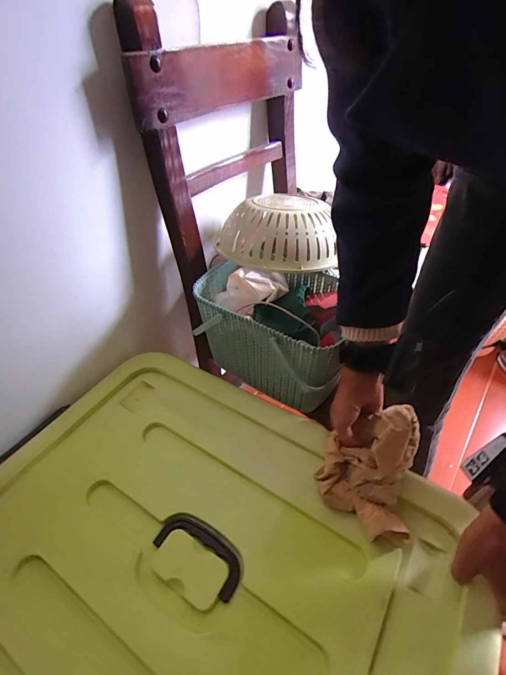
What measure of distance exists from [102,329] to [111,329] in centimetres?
2.0

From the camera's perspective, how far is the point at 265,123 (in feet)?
2.229

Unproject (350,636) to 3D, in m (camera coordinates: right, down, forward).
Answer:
(0.109, 0.331, 0.380)

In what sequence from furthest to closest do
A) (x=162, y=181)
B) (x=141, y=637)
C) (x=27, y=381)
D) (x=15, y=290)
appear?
(x=162, y=181)
(x=27, y=381)
(x=141, y=637)
(x=15, y=290)

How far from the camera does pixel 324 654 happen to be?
0.372 m

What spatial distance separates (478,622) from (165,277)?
25.64 inches

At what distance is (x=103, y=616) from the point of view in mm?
401

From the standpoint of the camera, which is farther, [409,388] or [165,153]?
[165,153]

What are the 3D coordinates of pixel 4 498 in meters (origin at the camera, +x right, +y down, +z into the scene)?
(-0.345, 0.224, 0.476)

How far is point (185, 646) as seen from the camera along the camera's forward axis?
1.252 feet

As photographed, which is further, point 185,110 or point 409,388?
point 185,110

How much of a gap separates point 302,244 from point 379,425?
30.4 centimetres

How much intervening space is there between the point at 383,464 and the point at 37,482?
48.4 cm

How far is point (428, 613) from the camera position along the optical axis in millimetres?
385

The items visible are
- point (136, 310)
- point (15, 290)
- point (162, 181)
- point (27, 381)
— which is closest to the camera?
point (15, 290)

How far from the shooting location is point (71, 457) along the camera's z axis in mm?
525

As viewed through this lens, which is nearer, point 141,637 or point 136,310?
point 141,637

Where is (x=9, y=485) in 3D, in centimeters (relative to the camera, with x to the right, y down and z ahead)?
(-34.5, 21.0, 48.6)

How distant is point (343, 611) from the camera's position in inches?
15.59

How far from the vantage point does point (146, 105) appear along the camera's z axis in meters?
0.446

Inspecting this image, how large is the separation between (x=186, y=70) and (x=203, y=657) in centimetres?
72.2

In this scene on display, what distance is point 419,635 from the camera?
372mm

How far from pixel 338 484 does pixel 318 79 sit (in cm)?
79.8
